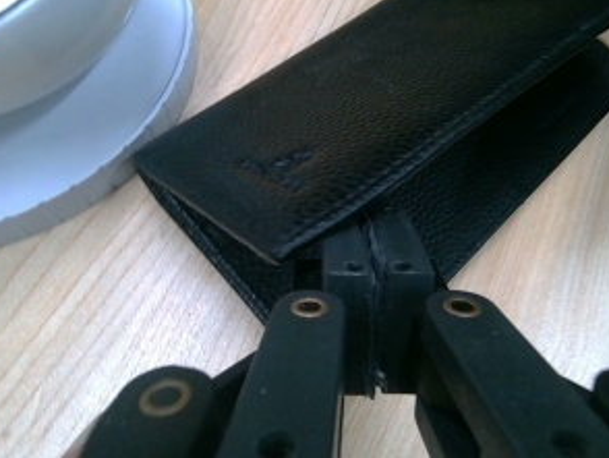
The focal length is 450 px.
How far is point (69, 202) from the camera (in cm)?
14.3
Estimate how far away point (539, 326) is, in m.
0.154
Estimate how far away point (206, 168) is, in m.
0.108
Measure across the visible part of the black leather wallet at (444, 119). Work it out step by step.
Physical size ~ 9.0 cm
Edge pixels: (376, 7), (505, 217)
Size in the image = sqrt((505 - 376)**2 + (217 - 7)**2) = 246 px
